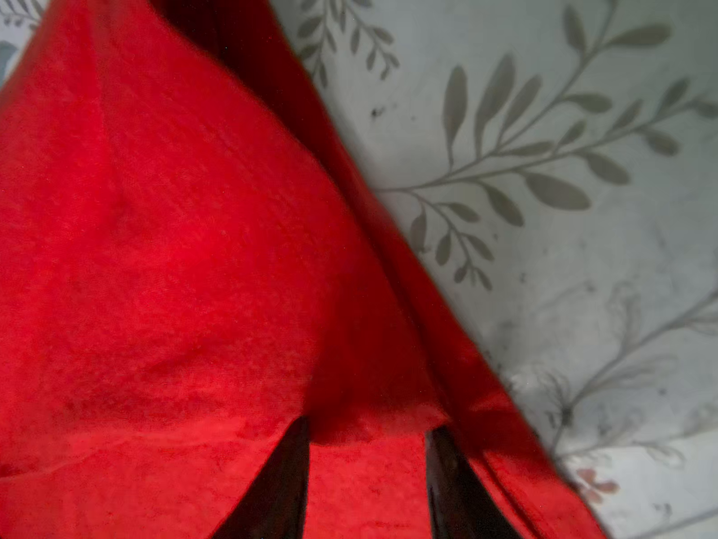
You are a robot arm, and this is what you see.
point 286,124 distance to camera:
75 mm.
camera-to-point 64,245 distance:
102 mm.
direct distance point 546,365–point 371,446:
58 mm.
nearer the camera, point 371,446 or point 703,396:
Point 703,396.
